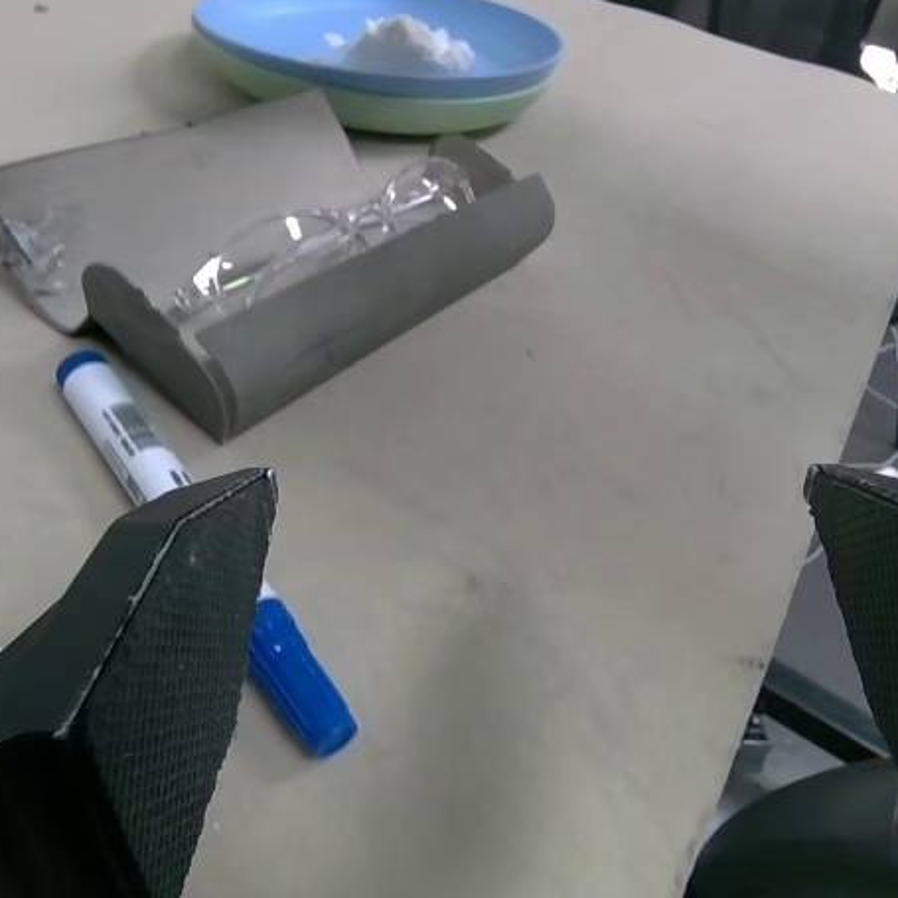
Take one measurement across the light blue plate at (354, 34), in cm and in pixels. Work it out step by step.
Actual size: about 15.6 cm
Edges: (193, 17), (558, 56)
Size in the image = sqrt((558 - 193)^2 + (56 - 17)^2) = 367 px
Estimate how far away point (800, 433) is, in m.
0.203
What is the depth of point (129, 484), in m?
0.147
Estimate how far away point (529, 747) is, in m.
0.126
